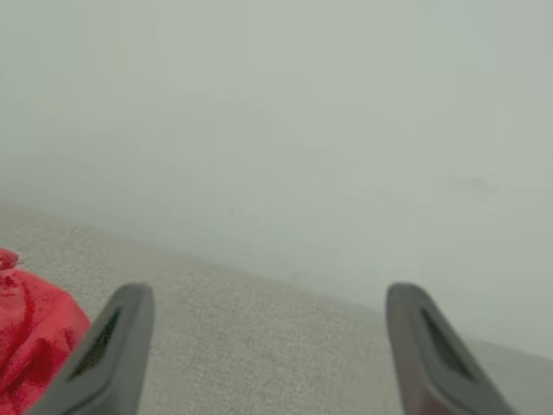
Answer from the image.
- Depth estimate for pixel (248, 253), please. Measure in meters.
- 0.650 m
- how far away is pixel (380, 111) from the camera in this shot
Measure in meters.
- 0.570 m
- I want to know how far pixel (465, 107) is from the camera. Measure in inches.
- 21.9 in
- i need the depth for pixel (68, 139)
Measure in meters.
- 0.636 m
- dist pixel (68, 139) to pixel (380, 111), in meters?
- 0.330 m
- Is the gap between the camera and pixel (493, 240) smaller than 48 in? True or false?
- True
